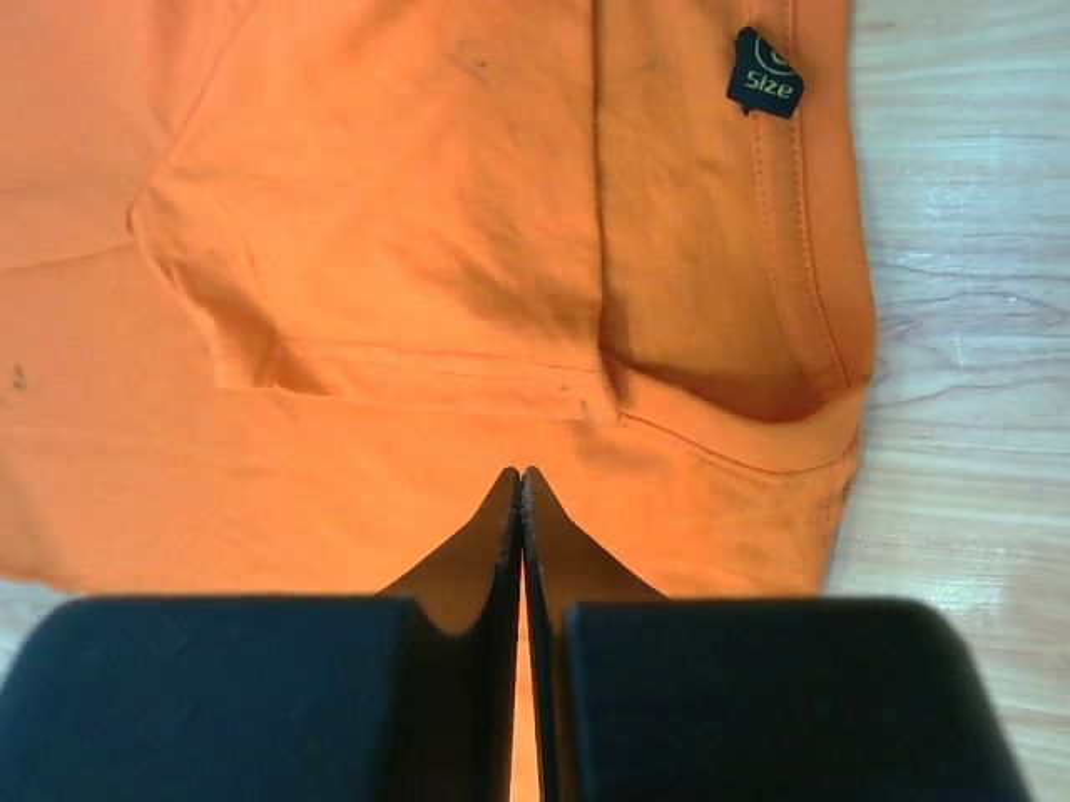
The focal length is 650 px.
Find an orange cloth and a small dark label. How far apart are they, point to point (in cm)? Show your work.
Orange cloth: pixel (489, 234), depth ≈ 18.9 cm
Small dark label: pixel (763, 84), depth ≈ 14.1 cm
Difference across the image ≈ 6.6 cm
Depth difference = 18.9 − 14.1 = 4.8 cm
Straight-line distance = √(difference across the image² + depth difference²) = √(6.6² + 4.8²) = 8.2 cm
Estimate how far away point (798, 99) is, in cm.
13.9
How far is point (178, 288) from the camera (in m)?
0.23
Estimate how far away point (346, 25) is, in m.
0.17
